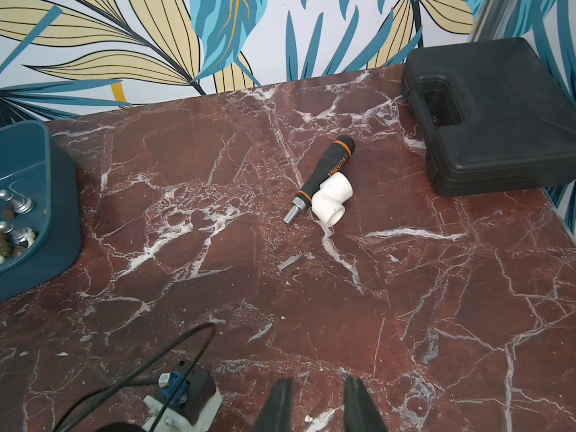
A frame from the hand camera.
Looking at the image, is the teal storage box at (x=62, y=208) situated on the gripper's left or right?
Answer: From what I can see, left.
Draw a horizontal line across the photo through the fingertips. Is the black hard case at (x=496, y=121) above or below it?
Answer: The black hard case at (x=496, y=121) appears above the fingertips in the photo.
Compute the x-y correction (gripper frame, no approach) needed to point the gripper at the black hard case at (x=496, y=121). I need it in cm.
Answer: The alignment correction needed for the black hard case at (x=496, y=121) in the gripper's frame is 23.0 centimetres right and 5.6 centimetres up.
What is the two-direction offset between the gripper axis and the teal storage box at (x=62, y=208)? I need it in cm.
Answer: The sideways and vertical offset from the gripper's axis to the teal storage box at (x=62, y=208) is 34.1 centimetres left and 4.2 centimetres down.
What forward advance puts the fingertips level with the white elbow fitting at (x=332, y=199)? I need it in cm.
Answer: The white elbow fitting at (x=332, y=199) is 27.7 centimetres ahead.
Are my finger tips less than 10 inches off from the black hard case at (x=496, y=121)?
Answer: No.
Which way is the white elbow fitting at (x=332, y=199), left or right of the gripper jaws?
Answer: For the white elbow fitting at (x=332, y=199), it's right.
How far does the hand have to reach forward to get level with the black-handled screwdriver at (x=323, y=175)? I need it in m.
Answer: 0.315 metres.
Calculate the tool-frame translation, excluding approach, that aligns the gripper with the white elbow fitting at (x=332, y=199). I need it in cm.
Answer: The sideways and vertical offset from the gripper's axis to the white elbow fitting at (x=332, y=199) is 1.9 centimetres right and 3.0 centimetres down.
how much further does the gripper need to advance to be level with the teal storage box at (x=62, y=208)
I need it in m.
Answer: Roughly 0.274 metres.
